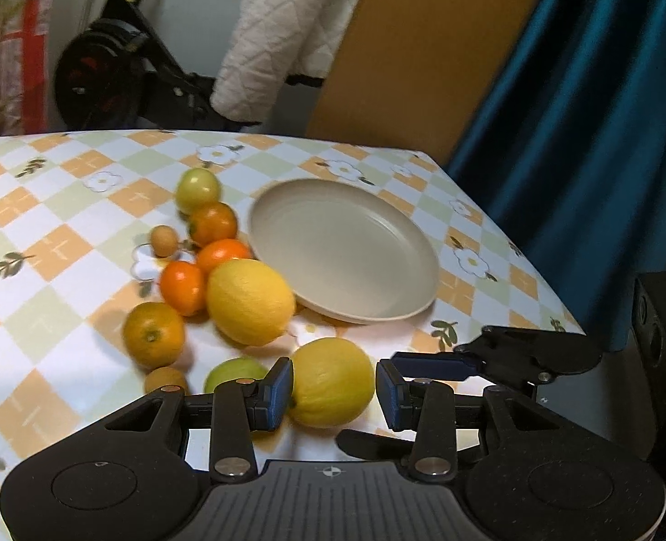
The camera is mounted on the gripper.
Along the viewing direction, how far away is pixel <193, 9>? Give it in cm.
93.3
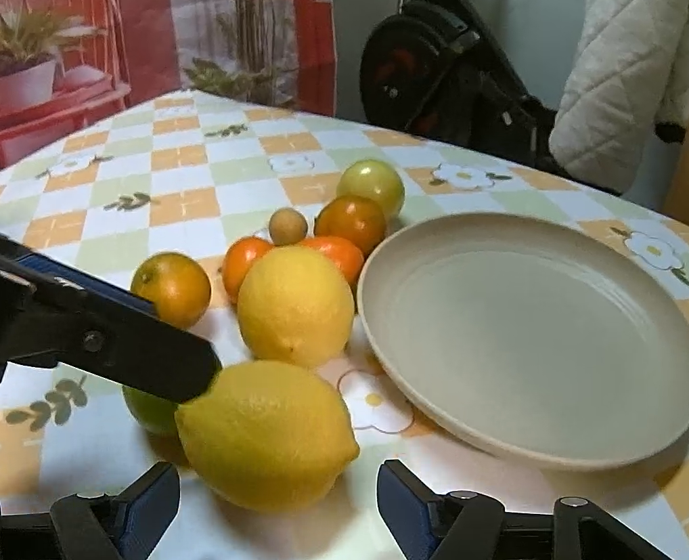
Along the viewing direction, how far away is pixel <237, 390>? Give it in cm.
16.8
